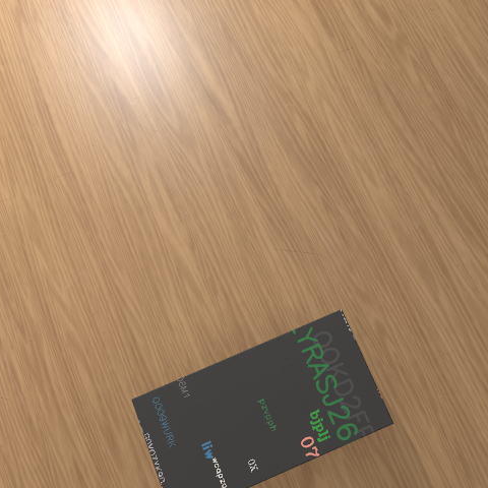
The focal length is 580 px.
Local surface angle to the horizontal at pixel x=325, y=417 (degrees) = 0
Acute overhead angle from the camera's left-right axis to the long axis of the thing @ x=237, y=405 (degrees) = 22
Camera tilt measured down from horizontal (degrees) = 74
